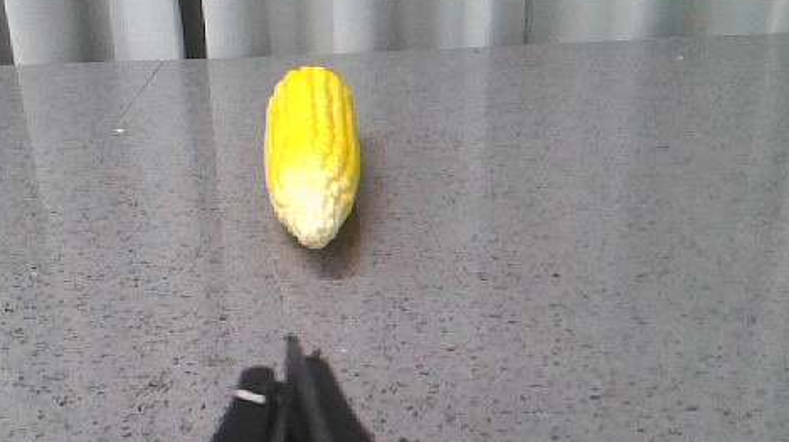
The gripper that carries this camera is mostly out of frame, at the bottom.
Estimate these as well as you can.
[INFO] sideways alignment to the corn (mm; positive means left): -13
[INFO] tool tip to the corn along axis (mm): 256
